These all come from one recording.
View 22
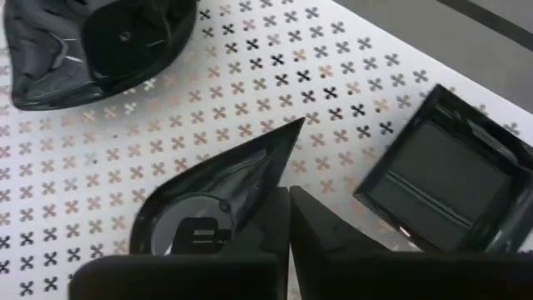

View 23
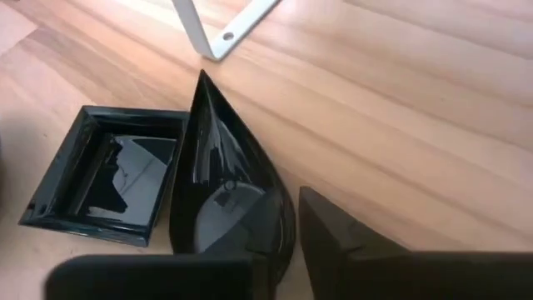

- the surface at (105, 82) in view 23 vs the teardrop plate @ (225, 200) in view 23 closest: the teardrop plate @ (225, 200) in view 23
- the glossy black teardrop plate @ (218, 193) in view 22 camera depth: 11.7 centimeters
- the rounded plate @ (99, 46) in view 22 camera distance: 12.2 centimeters
